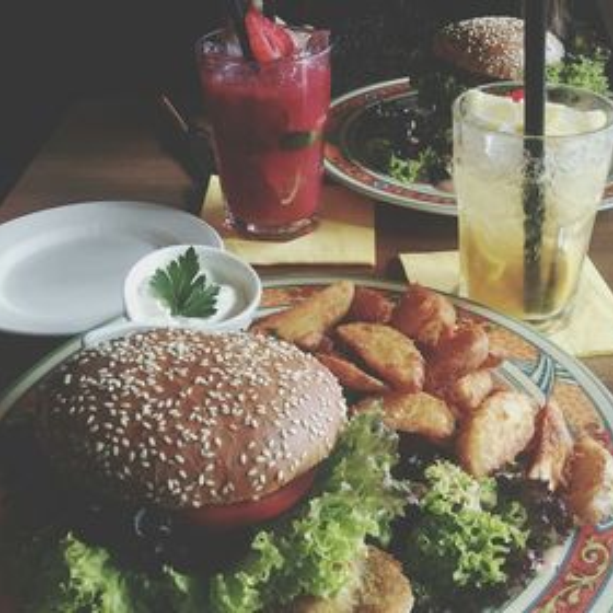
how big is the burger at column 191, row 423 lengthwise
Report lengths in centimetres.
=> 13cm.
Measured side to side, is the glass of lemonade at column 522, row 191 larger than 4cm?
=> Yes.
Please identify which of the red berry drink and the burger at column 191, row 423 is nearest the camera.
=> The burger.
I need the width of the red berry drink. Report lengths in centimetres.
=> 6cm.
